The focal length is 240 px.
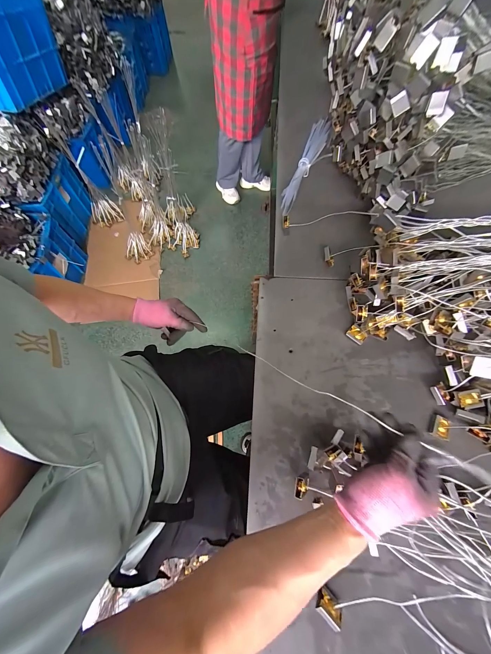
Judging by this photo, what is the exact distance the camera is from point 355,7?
610 millimetres

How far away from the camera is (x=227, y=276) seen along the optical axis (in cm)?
145.3

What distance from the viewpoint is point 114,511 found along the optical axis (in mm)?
223

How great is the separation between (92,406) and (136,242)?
56.40 inches

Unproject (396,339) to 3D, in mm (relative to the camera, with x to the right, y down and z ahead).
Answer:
(318, 28, 515)

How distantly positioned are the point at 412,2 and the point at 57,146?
159.0cm

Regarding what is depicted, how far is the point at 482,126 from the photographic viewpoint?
613mm

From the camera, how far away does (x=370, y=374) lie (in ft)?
1.602

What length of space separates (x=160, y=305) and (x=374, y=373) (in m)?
0.451

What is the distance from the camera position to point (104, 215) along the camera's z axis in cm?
155.0

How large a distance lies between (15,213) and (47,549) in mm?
1576

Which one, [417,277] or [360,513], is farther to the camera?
[417,277]

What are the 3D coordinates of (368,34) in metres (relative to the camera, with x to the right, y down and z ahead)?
(0.230, -0.544, 0.478)

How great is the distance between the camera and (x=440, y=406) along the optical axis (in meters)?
0.455

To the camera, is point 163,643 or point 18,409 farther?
point 163,643

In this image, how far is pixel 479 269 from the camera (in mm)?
420

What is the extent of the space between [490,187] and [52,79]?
2060 mm

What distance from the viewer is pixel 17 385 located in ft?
0.577

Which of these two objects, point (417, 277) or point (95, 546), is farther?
point (417, 277)

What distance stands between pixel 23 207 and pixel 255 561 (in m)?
1.704

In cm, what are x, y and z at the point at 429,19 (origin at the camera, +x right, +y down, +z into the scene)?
(31.1, -52.2, 43.9)

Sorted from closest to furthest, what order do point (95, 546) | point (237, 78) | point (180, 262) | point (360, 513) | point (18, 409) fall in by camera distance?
1. point (18, 409)
2. point (95, 546)
3. point (360, 513)
4. point (237, 78)
5. point (180, 262)

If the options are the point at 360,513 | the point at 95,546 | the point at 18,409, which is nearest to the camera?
the point at 18,409
